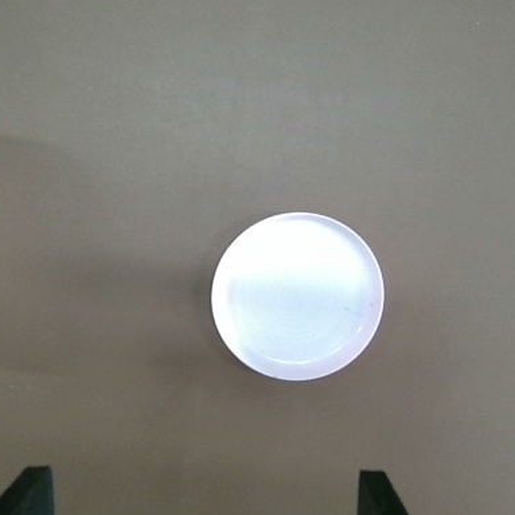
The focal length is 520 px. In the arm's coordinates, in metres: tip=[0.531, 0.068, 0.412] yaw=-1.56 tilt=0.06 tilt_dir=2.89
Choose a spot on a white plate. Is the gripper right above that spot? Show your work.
White plate: pixel (297, 284)
Spot straight below the gripper: (237, 280)
Error right in the picture ~ 0.065 m
Error up in the picture ~ -0.005 m
Picture right, in the arm's axes = (cos(yaw), sin(yaw)) = (cos(-1.56), sin(-1.56)) = (0.011, -1.000)
Picture up, in the arm's axes = (-sin(yaw), cos(yaw)) = (1.000, 0.011)
Move = error right * picture right + error up * picture up = 0.065 * (0.011, -1.000) + (-0.005) * (1.000, 0.011) = (-0.004, -0.065) m
Target = tip + move = (0.531, 0.068) + (-0.004, -0.065) = (0.527, 0.003) m
Length of the move = sqrt((-0.004)**2 + (-0.065)**2) = 0.065 m
Lined up (within 0.02 m)? 0.065 >= 0.02, so no
